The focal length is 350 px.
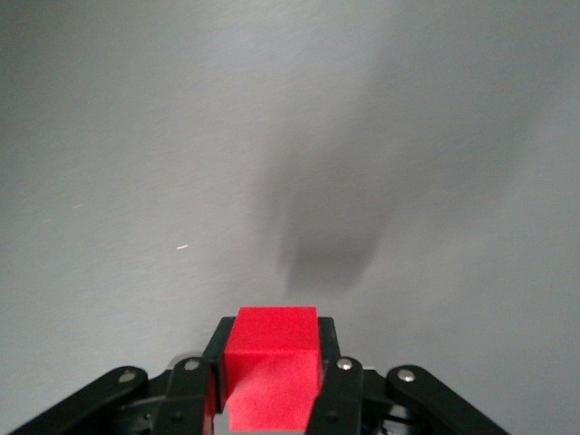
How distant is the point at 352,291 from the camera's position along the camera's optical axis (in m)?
0.215

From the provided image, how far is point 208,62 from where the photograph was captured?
7.59 inches

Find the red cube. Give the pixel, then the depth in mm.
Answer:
(271, 366), 123 mm

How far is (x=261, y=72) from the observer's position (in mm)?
194

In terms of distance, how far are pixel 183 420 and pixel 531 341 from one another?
0.227 m

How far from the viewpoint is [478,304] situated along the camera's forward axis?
0.713ft

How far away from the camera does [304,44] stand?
0.192 meters

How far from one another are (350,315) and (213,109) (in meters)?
0.147

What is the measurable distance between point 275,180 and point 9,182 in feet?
0.505

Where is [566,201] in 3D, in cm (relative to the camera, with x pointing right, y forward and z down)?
(16.4, 20.8, -1.0)

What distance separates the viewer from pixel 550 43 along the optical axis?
19.4 centimetres

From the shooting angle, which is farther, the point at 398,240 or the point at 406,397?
the point at 398,240

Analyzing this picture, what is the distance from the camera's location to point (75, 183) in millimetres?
202

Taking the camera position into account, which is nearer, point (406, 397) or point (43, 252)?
point (406, 397)

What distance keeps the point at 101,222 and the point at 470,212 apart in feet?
0.718

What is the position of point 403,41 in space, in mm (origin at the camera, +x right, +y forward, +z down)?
(62, 193, -98)

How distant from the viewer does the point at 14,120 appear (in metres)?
0.196
